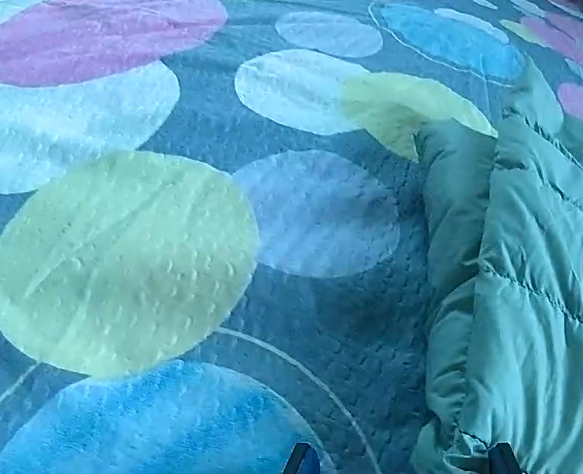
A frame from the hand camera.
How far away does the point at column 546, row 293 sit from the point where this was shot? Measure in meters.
About 0.132 meters.
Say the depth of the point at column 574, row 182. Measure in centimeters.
About 17.4 centimeters.
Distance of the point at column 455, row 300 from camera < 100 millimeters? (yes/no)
No.
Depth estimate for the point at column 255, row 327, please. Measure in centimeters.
About 15.6 centimeters.
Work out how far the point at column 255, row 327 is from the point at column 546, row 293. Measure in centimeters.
About 9.5 centimeters.
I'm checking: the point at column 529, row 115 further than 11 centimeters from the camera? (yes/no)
Yes.
